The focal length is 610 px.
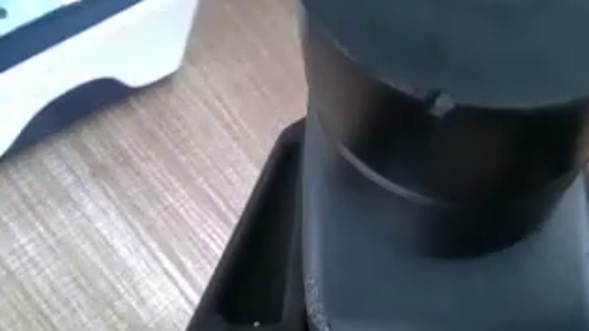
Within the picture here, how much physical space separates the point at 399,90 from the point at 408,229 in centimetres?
2.5

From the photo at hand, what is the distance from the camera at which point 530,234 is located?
0.07 metres

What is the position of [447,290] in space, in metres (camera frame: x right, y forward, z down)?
(0.019, 0.073, 0.015)

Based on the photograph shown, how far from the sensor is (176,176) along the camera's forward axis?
0.26 meters

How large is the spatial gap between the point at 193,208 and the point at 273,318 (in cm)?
16.9

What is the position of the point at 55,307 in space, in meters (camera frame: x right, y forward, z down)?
(-0.082, 0.220, 0.049)

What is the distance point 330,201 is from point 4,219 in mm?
182

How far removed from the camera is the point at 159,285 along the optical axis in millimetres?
236

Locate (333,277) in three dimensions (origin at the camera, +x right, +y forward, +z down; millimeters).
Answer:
(5, 75, 14)

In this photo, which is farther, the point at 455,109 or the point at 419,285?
the point at 419,285

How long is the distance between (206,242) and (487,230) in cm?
19.3

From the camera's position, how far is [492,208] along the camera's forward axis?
0.06 m

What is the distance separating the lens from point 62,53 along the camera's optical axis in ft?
0.64

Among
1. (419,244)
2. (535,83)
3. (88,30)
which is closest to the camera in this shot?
(535,83)

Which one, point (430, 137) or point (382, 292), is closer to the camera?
point (430, 137)

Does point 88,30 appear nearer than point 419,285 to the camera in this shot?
No

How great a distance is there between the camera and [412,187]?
0.06 m

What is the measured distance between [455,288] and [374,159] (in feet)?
0.08

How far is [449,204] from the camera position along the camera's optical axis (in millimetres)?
61

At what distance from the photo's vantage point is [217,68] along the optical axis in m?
0.28

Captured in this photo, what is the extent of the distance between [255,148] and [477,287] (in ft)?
0.67

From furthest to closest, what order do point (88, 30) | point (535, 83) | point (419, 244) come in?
point (88, 30)
point (419, 244)
point (535, 83)

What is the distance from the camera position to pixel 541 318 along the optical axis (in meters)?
0.07
